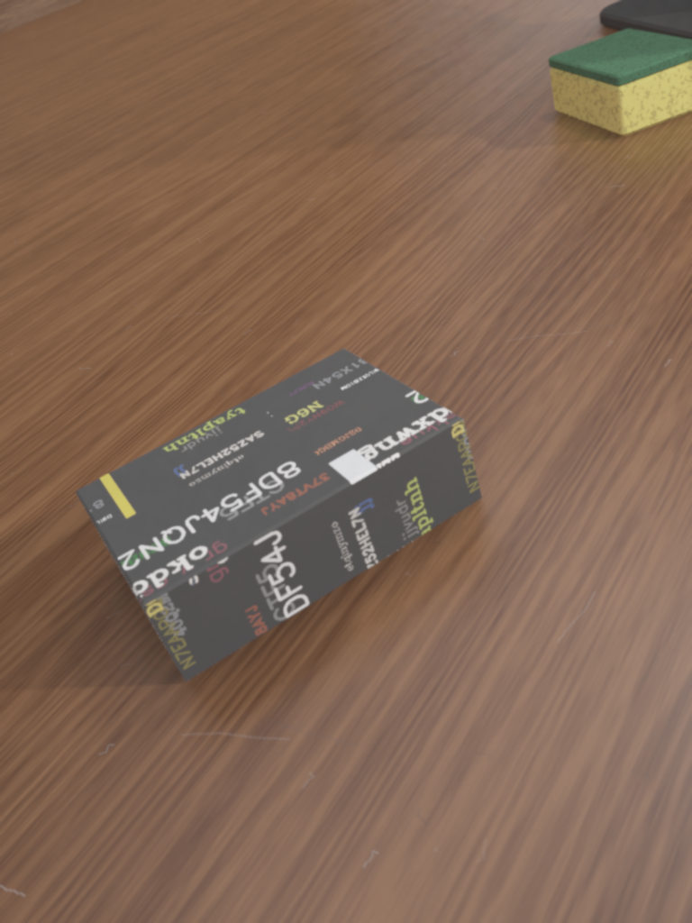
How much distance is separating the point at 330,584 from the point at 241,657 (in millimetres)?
32

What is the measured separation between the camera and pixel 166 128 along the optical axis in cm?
84.5

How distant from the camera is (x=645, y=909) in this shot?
16.4cm

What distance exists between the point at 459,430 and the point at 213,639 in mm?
92

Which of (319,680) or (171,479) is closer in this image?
(319,680)

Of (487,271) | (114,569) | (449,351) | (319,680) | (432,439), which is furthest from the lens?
(487,271)

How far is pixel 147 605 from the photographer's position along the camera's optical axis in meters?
0.227

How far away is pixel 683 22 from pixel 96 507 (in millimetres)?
559

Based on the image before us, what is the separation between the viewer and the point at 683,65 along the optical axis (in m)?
0.478

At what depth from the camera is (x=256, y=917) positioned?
184 millimetres

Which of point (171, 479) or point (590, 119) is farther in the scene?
point (590, 119)

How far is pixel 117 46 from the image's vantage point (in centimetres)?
148.9

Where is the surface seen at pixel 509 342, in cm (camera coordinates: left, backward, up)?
(-6.4, -34.5, 4.6)

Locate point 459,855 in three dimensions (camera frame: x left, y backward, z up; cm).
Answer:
(-2.3, -18.3, -8.2)

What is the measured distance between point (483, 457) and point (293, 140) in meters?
0.470

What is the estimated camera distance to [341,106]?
28.51 inches

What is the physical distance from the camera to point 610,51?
513 millimetres
